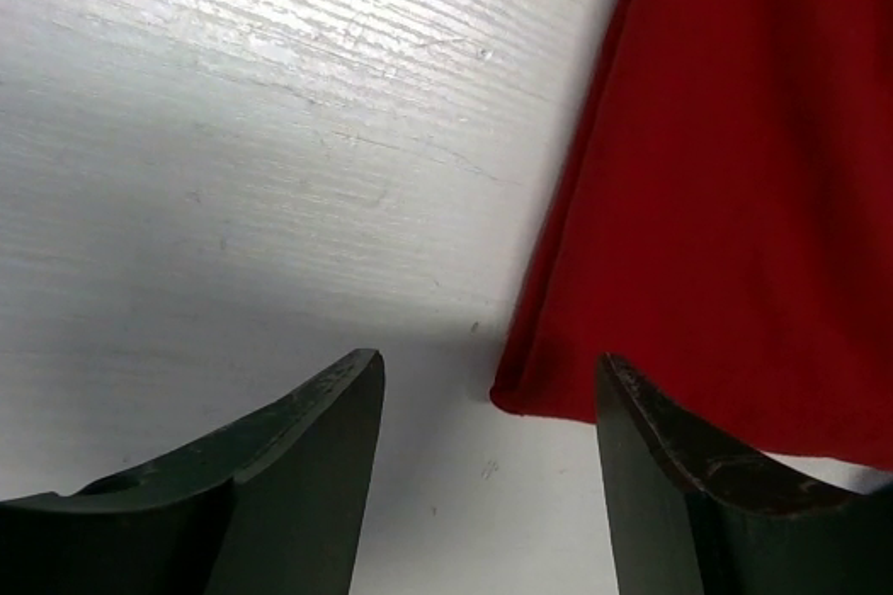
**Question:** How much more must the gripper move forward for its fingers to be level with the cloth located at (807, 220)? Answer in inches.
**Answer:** 2.7 in

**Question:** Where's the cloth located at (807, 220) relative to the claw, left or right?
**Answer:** Right

